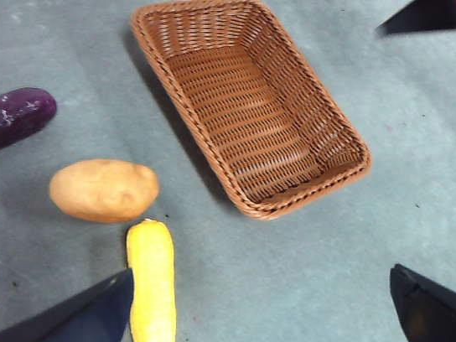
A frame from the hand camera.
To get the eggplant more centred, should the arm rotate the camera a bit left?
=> yes
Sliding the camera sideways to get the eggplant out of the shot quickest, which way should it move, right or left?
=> right
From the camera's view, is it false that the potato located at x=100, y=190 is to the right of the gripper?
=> yes
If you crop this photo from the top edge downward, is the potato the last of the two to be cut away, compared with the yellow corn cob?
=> no
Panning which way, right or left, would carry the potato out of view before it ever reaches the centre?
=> right
